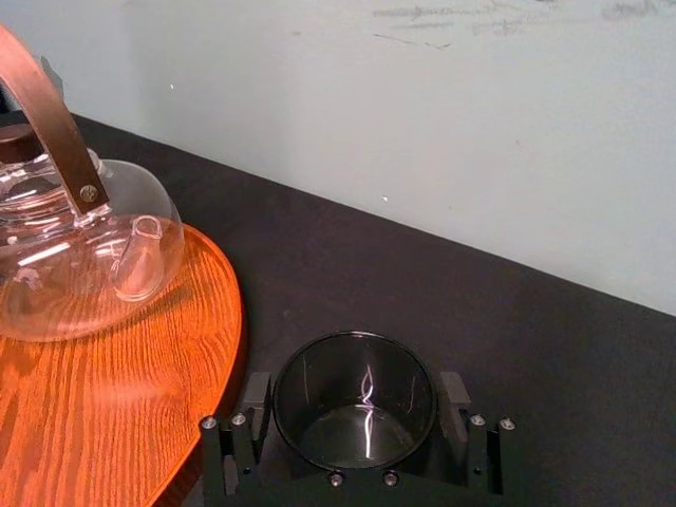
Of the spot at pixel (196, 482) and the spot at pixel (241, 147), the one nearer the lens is the spot at pixel (196, 482).
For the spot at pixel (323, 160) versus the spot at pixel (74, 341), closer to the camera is the spot at pixel (74, 341).
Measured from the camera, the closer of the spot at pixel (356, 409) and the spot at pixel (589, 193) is the spot at pixel (356, 409).
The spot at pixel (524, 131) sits 0.28 meters from the camera.
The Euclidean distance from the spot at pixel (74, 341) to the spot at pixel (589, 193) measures 0.36 meters.
